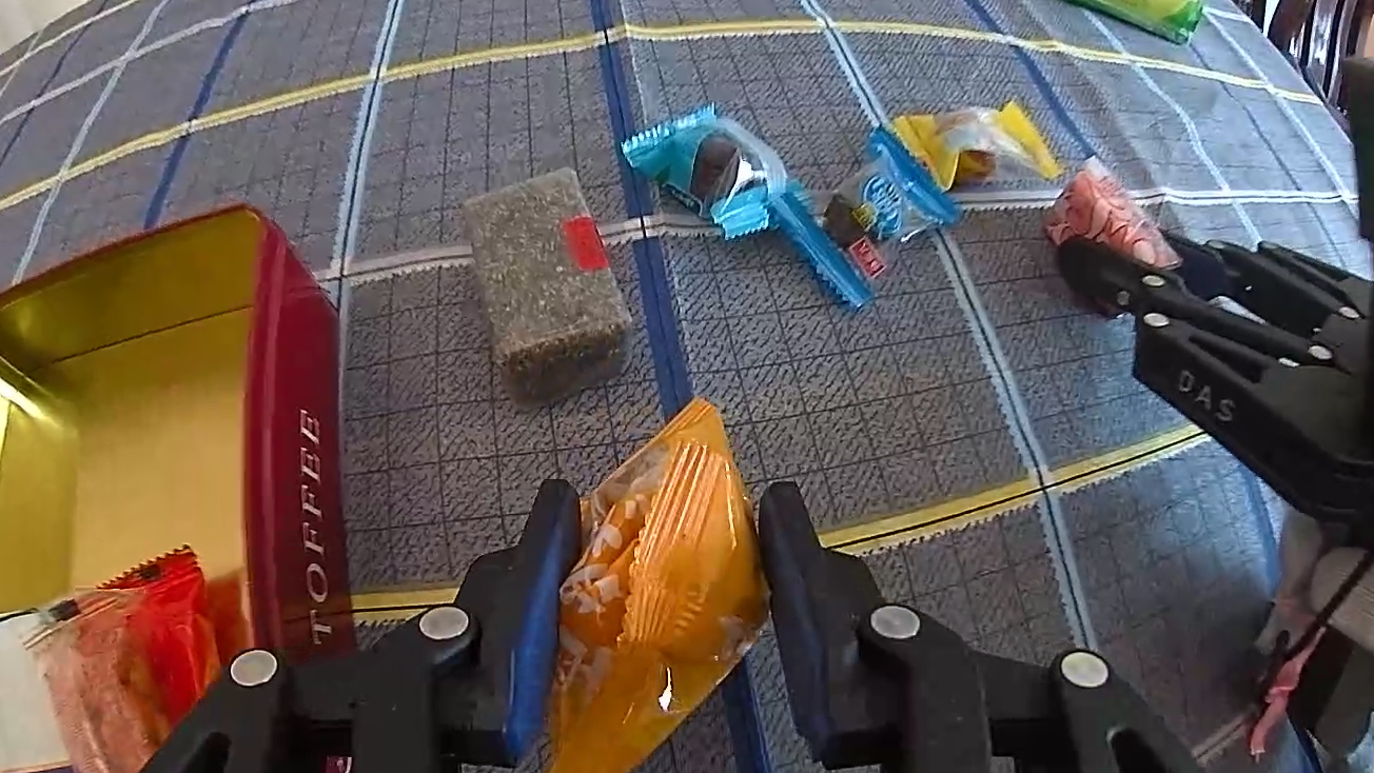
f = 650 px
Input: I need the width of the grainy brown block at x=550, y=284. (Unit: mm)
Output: 36 millimeters.
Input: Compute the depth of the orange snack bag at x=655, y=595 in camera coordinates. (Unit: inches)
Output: 3.7 inches.
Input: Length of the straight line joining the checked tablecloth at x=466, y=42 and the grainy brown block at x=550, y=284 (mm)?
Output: 165 millimeters.
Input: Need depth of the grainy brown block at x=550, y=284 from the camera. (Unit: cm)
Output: 16.8 centimeters.
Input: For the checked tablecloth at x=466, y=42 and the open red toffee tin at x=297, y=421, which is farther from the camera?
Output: The checked tablecloth.
